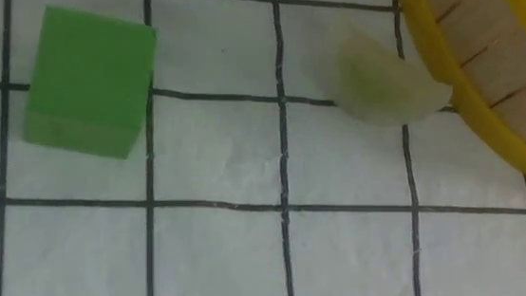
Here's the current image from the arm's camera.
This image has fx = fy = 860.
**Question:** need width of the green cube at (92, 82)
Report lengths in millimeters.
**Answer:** about 34 millimeters

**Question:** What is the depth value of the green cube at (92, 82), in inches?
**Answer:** about 10.1 inches

